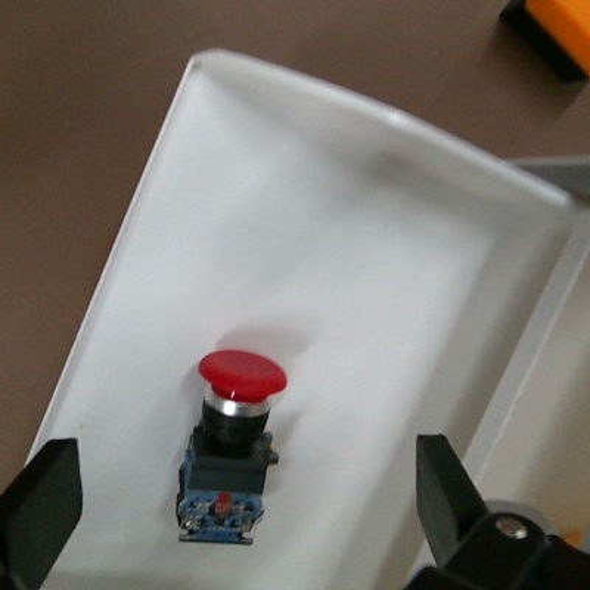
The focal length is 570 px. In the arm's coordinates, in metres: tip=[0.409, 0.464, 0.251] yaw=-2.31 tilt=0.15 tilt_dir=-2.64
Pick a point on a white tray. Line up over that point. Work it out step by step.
White tray: at (252, 238)
Where the gripper would land: (229, 334)
Offset right in the image ≈ 0.011 m
Offset up in the image ≈ 0.044 m
Image right, in the arm's axes = (cos(yaw), sin(yaw)) = (cos(-2.31), sin(-2.31)) = (-0.674, -0.739)
Image up, in the arm's axes = (-sin(yaw), cos(yaw)) = (0.739, -0.674)
Move = offset right * image right + offset up * image up = 0.011 * (-0.674, -0.739) + 0.044 * (0.739, -0.674) = (0.025, -0.038) m
Target = tip + move = (0.409, 0.464) + (0.025, -0.038) = (0.434, 0.426) m
Distance to move = sqrt(0.025^2 + (-0.038)^2) = 0.045 m
Lined up before the move (within 0.02 m)? 0.045 >= 0.02, so no
